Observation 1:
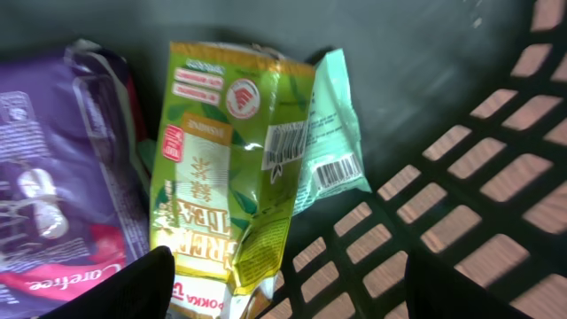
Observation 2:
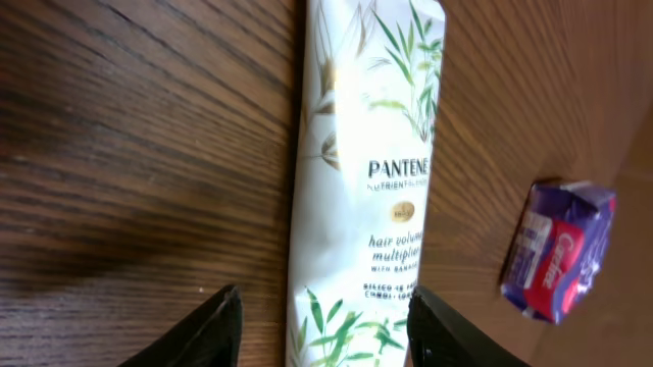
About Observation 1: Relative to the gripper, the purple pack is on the left.
